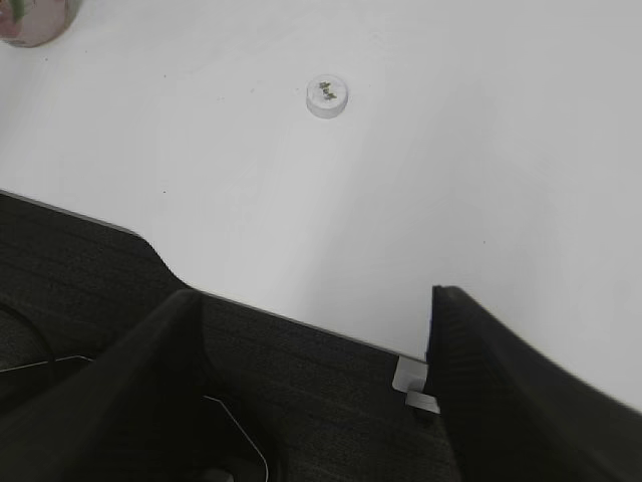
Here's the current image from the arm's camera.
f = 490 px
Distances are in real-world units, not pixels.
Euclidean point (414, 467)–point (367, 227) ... 86 cm
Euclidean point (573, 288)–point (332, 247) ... 16 cm
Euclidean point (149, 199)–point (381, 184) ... 16 cm
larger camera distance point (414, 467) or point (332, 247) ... Point (414, 467)
